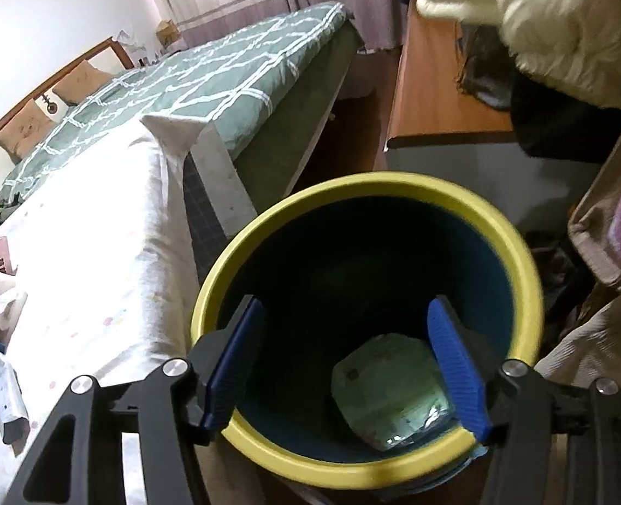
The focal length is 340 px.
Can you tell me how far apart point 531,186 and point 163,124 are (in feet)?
2.055

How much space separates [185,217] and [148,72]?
252.6 cm

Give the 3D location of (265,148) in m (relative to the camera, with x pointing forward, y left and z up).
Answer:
(1.006, 0.143, 0.318)

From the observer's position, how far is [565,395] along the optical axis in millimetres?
63

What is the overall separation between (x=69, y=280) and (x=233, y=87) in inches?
36.91

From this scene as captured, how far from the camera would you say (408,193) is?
10.47 inches

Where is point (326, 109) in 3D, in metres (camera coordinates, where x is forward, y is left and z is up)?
(1.429, -0.064, 0.649)

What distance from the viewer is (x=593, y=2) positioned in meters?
0.088

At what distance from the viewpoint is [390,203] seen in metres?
0.279

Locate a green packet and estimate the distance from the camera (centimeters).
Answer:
(391,392), 38.4 centimeters

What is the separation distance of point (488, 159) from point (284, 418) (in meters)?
0.501

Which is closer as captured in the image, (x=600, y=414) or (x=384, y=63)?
(x=600, y=414)

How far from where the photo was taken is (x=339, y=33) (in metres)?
1.550

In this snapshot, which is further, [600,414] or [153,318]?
[153,318]

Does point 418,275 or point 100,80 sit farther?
point 100,80

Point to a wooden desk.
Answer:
[434,92]

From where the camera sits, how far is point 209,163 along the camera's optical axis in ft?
1.736

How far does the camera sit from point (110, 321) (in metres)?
0.201

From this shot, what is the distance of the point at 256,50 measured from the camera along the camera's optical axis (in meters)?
1.294
